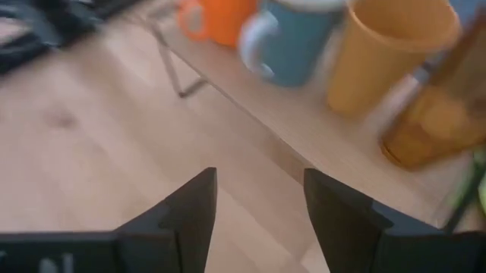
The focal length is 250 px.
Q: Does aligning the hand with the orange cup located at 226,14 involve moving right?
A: Nope
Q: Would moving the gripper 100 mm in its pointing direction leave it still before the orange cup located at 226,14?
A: Yep
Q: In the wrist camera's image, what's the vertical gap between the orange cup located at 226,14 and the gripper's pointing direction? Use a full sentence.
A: To line the gripper up with the orange cup located at 226,14 in its own frame, it must move 88 mm up.
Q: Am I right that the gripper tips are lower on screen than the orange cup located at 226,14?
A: Yep.
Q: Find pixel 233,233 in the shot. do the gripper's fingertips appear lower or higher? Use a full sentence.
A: In the shot, the gripper's fingertips appear higher than pixel 233,233.
